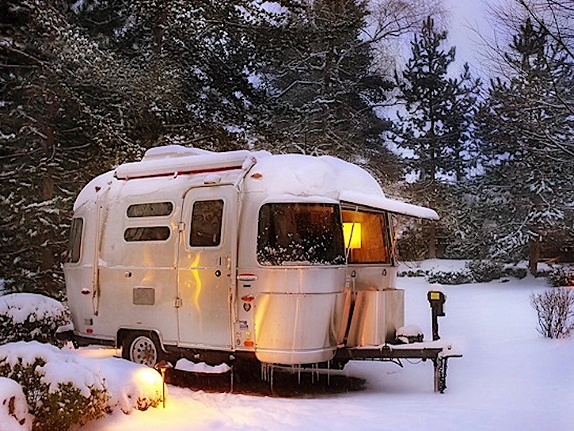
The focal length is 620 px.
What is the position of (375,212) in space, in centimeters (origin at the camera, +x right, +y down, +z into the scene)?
(133, -4, 941)

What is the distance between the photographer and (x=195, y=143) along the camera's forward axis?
18.7m

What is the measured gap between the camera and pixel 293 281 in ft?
26.0

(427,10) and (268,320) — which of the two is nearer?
(268,320)

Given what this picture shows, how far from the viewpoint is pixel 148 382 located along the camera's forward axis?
6.71m

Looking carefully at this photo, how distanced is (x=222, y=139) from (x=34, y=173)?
5530 mm

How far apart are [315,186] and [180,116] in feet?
35.3

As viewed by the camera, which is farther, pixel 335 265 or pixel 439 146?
pixel 439 146

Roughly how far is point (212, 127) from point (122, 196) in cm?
972

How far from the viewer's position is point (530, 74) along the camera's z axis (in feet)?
38.4

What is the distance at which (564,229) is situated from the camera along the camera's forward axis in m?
25.8

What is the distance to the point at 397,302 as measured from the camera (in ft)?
29.3

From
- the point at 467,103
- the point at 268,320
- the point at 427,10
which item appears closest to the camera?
the point at 268,320

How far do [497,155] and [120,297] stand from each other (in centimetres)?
2489

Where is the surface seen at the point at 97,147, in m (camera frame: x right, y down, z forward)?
(-5.11, -1.83, 16.82)

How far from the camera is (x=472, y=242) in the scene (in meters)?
28.5

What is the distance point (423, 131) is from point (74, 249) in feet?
88.2

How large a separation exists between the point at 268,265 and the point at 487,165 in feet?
82.9

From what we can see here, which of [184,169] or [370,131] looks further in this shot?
[370,131]

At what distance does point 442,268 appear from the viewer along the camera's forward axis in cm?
2974

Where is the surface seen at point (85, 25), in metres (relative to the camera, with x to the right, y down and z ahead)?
(-5.94, -5.60, 18.37)

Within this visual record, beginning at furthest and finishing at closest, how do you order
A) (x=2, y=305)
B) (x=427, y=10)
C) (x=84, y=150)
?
(x=427, y=10) → (x=84, y=150) → (x=2, y=305)

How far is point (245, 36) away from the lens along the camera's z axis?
19846mm
